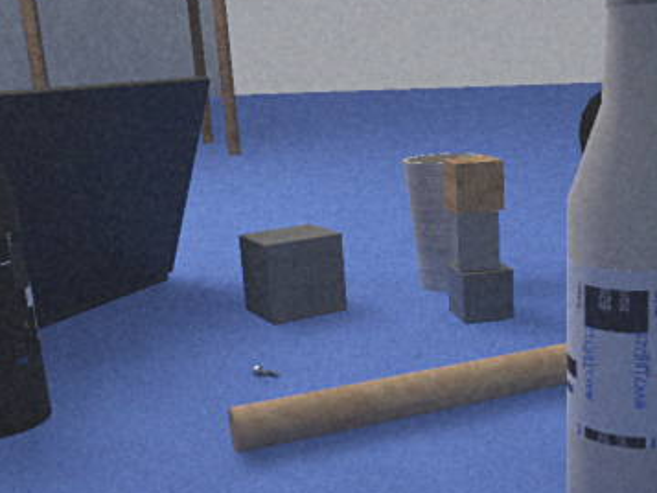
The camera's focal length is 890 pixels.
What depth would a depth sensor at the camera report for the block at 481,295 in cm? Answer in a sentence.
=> It's about 66.2 cm away.
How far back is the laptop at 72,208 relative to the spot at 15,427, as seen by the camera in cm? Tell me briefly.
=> Looks like 19.6 cm.
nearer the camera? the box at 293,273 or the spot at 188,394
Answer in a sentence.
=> The spot at 188,394 is the nearer one.
